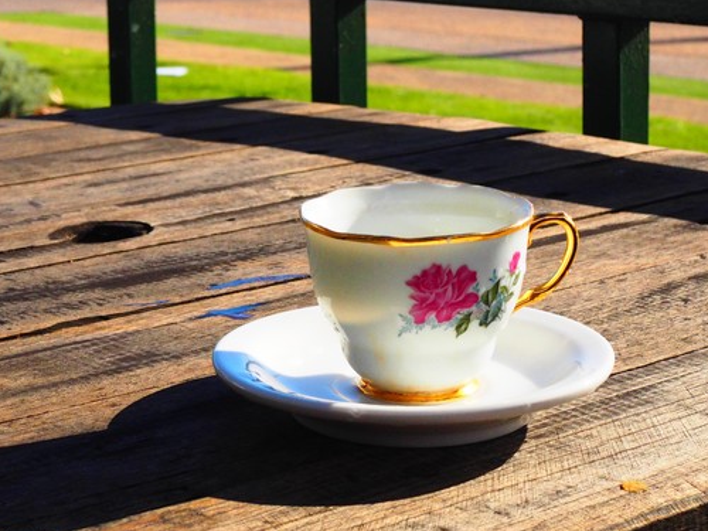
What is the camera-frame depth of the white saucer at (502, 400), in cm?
113.3
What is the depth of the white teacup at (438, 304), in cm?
108.1
